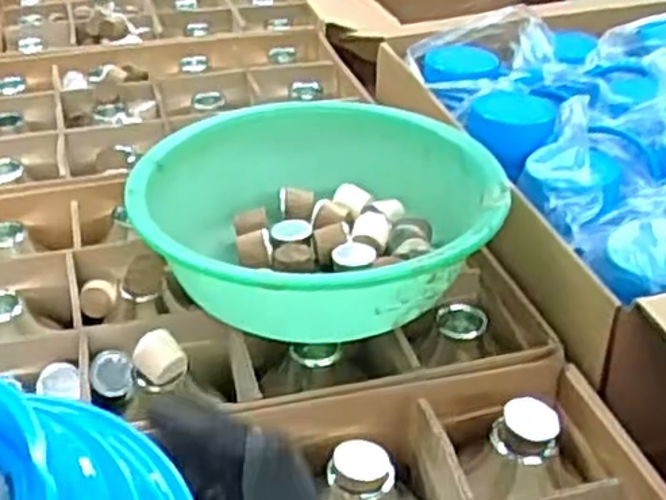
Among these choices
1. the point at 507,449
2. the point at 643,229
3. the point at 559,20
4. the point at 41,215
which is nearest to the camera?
the point at 507,449

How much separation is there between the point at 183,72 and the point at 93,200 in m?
0.451

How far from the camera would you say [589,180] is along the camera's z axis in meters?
0.950

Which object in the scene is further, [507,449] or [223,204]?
[223,204]

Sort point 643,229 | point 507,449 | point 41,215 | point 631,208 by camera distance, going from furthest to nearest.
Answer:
point 41,215
point 631,208
point 643,229
point 507,449

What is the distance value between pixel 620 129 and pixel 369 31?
0.624 metres

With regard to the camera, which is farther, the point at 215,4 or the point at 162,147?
the point at 215,4

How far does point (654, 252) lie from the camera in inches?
31.75

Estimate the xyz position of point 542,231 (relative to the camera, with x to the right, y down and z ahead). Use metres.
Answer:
(0.199, -0.017, 0.859)

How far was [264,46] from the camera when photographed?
1.521 meters

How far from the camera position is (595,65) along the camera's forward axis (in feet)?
4.104

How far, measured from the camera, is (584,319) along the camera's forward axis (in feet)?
2.643

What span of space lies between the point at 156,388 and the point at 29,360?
13.7 cm

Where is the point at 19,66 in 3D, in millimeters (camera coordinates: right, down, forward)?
(-508, -297, 1423)

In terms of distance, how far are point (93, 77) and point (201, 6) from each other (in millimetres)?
400

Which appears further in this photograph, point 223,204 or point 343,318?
point 223,204

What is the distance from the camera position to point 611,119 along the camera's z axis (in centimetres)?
110.0

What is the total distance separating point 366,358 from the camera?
913 millimetres

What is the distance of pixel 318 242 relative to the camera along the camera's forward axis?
0.918 meters

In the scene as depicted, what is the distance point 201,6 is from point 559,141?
0.913m

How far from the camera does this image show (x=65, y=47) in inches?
59.16

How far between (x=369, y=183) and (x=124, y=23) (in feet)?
2.459

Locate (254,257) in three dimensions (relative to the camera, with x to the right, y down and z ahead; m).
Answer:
(-0.079, 0.008, 0.900)
